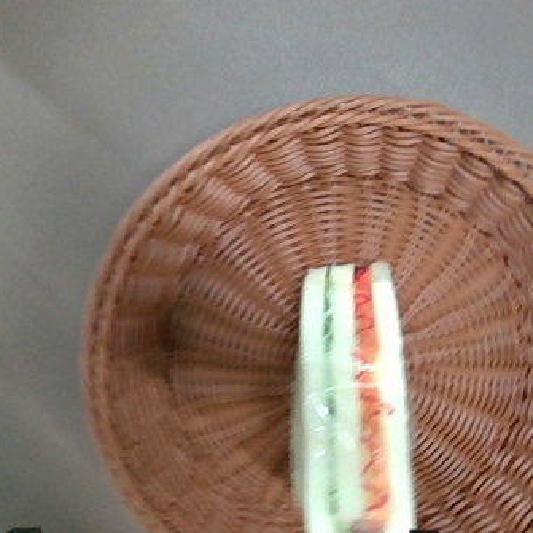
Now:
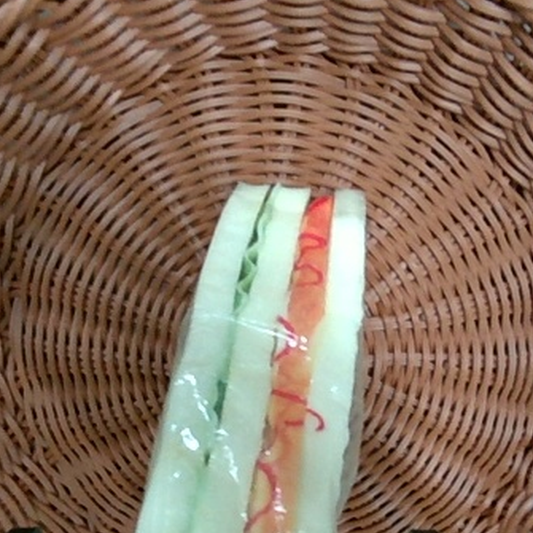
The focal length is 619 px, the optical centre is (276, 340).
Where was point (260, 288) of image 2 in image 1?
[337, 336]
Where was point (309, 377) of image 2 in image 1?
[378, 385]
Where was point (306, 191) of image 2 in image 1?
[351, 266]
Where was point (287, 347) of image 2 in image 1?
[362, 370]
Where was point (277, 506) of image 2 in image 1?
[377, 460]
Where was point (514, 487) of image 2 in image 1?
[519, 423]
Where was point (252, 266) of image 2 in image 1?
[330, 324]
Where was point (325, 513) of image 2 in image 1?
[403, 458]
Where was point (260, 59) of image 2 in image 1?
[305, 185]
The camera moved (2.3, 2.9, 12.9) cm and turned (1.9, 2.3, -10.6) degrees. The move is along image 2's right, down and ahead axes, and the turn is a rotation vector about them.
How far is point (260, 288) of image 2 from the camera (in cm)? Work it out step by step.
Match in image 1: (337, 336)
Lens distortion: small
Without the rotation = (337, 336) rotated by (-1.9, -2.3, 10.6) degrees = (310, 365)
Shift in y = 365 − 288 = 77 px
Pixels from centre = 365 − 340 = 25 px
Depth = (focal length × move down − pixels from centre × move ahead) ÷ shift = (619 × 2.9 − 25 × 12.9) ÷ 77 = (1795.1 − 322.5) ÷ 77 = 1472.6 ÷ 77 = 19.1 cm
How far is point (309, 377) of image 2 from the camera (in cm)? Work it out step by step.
Match in image 1: (378, 385)
Lens distortion: small
Without the rotation = (378, 385) rotated by (-1.9, -2.3, 10.6) degrees = (341, 421)
Shift in y = 421 − 377 = 44 px
Pixels from centre = 421 − 340 = 81 px
Depth = (focal length × move down − pixels from centre × move ahead) ÷ shift = (619 × 2.9 − 81 × 12.9) ÷ 44 = (1795.1 − 1044.9) ÷ 44 = 750.2 ÷ 44 = 17.1 cm
